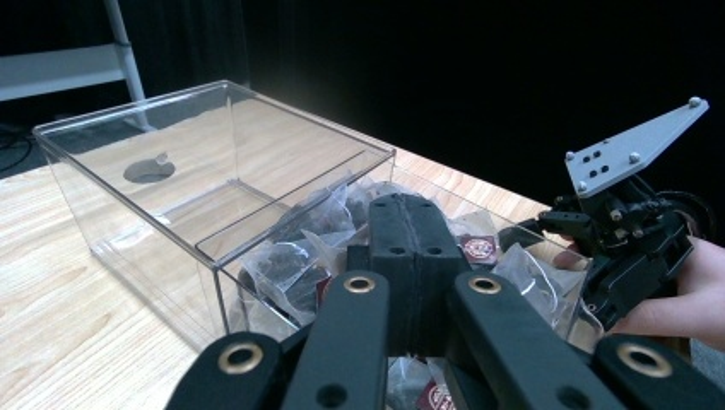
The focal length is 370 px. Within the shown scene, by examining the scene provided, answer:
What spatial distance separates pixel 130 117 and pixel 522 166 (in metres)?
0.74

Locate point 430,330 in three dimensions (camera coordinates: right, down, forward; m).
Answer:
(0.016, 0.029, 0.083)

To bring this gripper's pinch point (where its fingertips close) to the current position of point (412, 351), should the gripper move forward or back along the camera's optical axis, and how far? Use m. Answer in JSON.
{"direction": "back", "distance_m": 0.029}

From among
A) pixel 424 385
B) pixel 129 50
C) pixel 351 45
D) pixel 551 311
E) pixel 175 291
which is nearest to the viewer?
pixel 424 385

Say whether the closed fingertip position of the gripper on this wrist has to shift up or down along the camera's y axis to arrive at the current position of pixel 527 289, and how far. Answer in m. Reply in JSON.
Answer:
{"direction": "down", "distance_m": 0.034}

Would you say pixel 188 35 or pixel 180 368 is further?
pixel 188 35

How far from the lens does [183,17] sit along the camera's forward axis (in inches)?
69.36

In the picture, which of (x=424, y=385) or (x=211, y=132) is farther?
(x=211, y=132)

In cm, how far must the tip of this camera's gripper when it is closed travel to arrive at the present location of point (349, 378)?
6.5

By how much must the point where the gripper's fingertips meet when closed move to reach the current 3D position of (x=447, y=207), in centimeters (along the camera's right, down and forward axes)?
(4.7, -0.5, 13.6)

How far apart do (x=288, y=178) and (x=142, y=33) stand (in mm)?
1788

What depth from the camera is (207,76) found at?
1965mm

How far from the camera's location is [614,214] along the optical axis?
0.23 m

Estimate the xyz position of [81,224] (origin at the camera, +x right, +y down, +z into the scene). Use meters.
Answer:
(-0.211, 0.015, 0.277)

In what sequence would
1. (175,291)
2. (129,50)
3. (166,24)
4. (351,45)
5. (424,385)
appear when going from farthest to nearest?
(166,24), (129,50), (351,45), (175,291), (424,385)

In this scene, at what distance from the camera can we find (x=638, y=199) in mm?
230

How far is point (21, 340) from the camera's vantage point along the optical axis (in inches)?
9.43

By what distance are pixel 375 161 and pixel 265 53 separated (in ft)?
3.83

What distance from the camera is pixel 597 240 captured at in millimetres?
268

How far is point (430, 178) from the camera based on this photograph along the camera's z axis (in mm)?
457

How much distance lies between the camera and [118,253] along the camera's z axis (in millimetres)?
252

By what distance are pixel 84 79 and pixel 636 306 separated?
1.77m

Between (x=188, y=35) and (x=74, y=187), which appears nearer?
(x=74, y=187)

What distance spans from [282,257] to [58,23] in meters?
1.89

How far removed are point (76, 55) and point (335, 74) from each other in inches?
43.20

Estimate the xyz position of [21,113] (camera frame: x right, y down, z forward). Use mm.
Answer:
(-1455, -390, 1575)

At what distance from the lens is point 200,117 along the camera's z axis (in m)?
0.33
